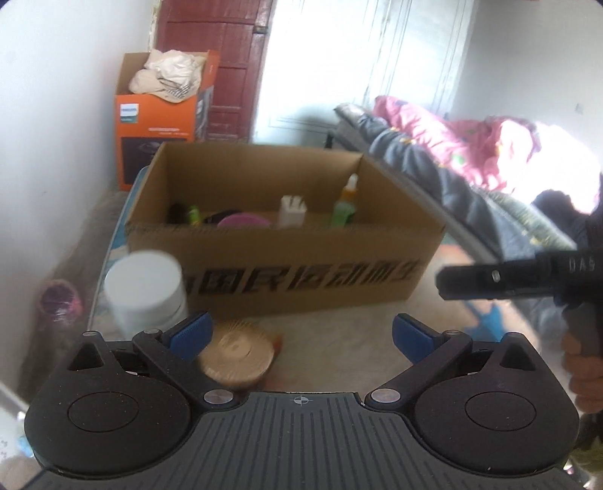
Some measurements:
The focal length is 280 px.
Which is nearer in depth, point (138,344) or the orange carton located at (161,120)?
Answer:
point (138,344)
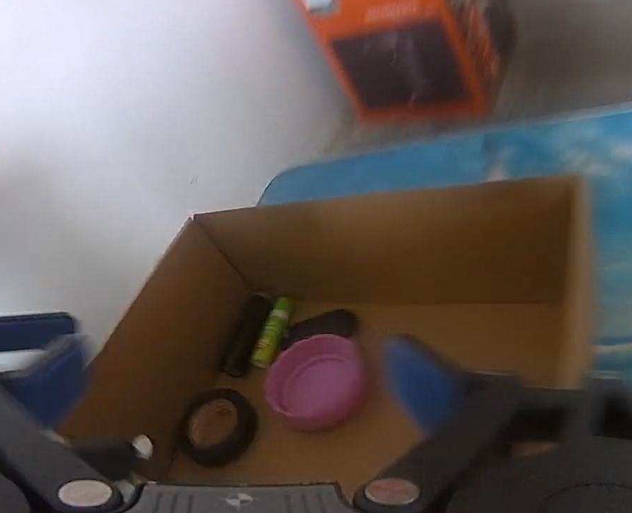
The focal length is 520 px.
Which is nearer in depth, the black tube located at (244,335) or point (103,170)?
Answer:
the black tube located at (244,335)
